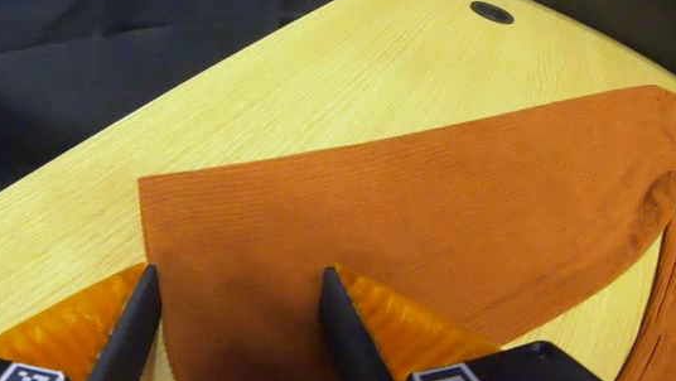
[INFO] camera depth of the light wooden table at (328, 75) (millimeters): 247
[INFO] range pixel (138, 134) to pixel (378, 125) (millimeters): 130
